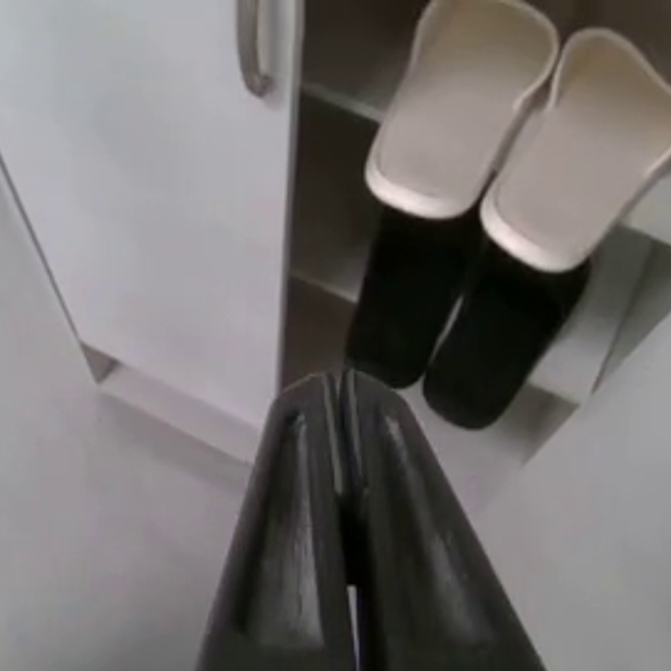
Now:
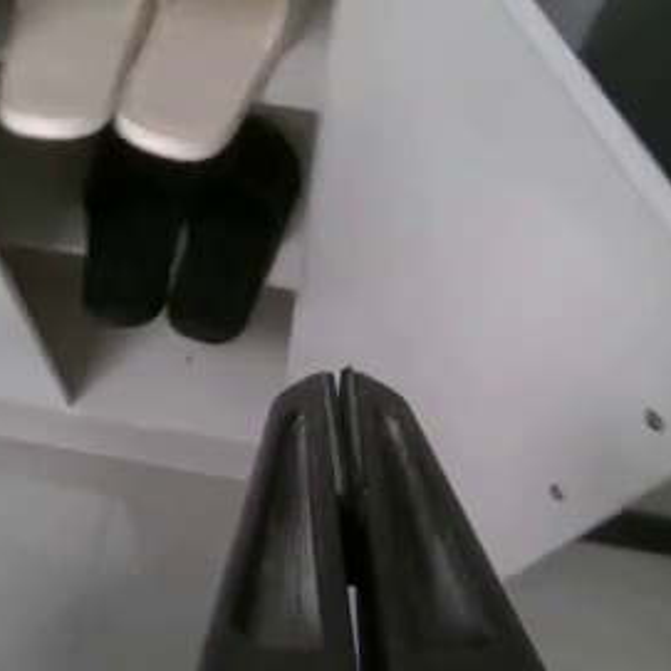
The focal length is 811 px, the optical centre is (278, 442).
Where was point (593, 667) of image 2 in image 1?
out of view
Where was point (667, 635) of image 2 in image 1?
out of view
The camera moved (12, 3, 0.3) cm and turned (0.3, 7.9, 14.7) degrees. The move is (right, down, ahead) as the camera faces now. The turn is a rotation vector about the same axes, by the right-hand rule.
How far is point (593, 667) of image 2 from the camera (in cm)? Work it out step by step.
In image 1: out of view, so can't triangulate
Depth: about 98.9 cm
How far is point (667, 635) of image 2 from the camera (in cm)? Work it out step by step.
In image 1: out of view, so can't triangulate
Depth: about 100.9 cm
